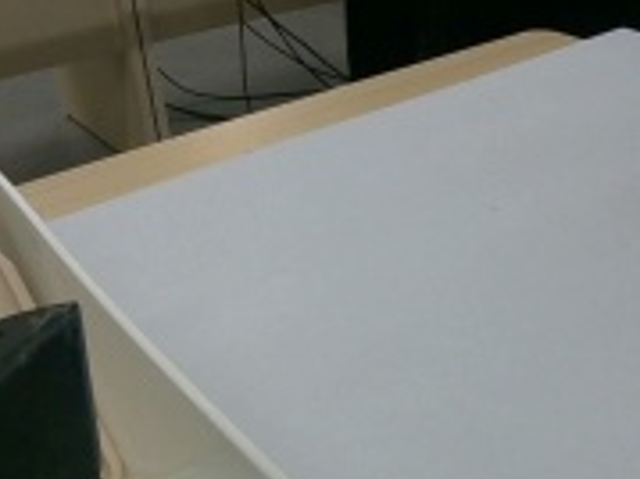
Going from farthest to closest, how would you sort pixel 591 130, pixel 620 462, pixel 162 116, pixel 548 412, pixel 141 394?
pixel 162 116 > pixel 591 130 > pixel 548 412 > pixel 620 462 > pixel 141 394

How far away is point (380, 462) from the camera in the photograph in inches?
10.87

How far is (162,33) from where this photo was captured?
174.5 centimetres

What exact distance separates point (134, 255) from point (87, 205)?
113 mm

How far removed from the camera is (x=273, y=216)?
0.433 meters

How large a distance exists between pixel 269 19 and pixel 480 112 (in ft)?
4.543

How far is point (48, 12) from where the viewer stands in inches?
62.94

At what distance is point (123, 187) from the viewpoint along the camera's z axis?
51.8cm

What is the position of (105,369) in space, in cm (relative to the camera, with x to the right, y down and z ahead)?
(-6.3, 3.9, 24.0)

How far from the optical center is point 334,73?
206.8 centimetres

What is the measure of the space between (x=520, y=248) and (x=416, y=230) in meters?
0.056

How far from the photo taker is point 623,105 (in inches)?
21.32

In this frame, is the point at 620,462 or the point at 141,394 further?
the point at 620,462

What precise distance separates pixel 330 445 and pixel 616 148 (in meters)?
0.306

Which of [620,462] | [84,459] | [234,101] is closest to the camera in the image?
[84,459]

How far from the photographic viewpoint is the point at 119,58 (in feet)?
5.779

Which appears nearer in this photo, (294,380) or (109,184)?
(294,380)

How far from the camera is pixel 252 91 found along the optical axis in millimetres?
2162

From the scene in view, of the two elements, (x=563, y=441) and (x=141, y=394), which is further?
(x=563, y=441)

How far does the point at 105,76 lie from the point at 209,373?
1684 millimetres

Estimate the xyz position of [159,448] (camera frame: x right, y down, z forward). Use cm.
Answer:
(-4.5, 6.0, 22.5)

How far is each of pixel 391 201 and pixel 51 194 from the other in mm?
223

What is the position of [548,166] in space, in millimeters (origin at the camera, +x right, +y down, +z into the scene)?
(142, -45, 468)
